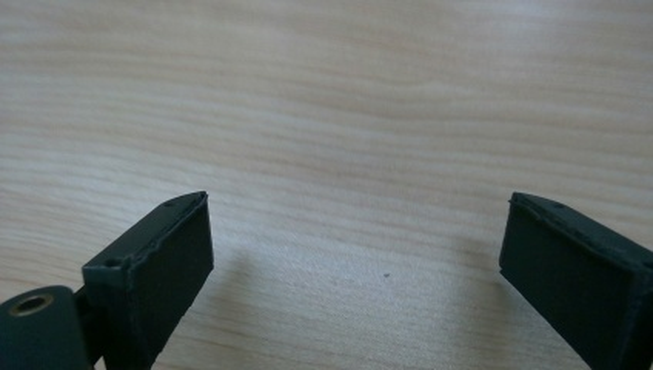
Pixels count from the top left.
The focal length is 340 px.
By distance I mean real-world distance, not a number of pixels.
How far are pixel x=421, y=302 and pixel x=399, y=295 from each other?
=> about 0.7 centimeters
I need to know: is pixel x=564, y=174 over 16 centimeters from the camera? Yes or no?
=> no
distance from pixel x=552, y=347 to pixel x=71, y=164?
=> about 17.6 centimeters
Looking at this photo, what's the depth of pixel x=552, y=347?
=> about 9.6 centimeters
